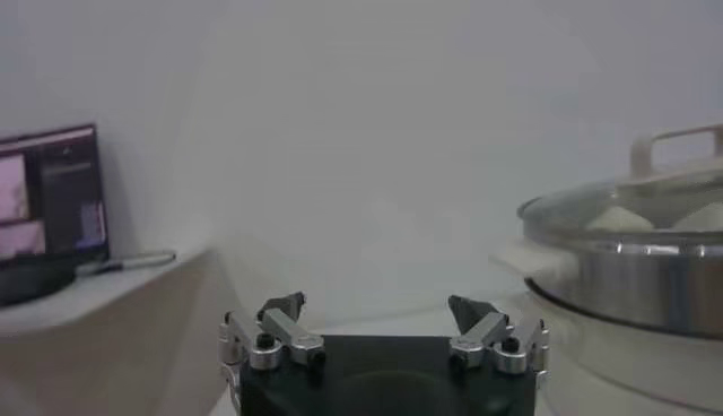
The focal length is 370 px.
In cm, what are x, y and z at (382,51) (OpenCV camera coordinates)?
(3.5, -29.0, 68.1)

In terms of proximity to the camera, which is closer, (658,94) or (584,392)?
(584,392)

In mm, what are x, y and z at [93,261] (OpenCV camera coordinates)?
(-452, 87, 615)

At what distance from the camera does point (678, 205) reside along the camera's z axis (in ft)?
1.387

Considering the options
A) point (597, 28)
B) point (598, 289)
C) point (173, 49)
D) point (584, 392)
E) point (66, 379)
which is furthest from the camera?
point (66, 379)

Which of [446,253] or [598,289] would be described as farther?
[446,253]

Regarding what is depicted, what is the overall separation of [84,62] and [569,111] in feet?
3.043

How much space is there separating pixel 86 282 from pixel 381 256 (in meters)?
0.469

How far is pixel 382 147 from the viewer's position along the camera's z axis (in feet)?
2.292

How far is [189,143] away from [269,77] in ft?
0.665

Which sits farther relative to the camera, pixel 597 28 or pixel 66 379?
pixel 66 379

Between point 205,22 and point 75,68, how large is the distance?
0.913 feet

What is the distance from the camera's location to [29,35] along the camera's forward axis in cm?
71.8

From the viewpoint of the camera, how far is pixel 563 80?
664 mm

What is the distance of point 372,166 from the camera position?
27.69 inches

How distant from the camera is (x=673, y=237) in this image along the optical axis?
0.241m

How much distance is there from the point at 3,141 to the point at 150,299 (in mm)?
412

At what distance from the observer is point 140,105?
720mm

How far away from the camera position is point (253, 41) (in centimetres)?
69.3

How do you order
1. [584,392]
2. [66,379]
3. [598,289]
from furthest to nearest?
[66,379] → [584,392] → [598,289]

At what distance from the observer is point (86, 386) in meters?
0.797

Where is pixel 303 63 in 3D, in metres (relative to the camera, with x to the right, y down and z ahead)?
(-0.112, -0.272, 0.692)

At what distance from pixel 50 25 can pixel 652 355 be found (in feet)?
3.400
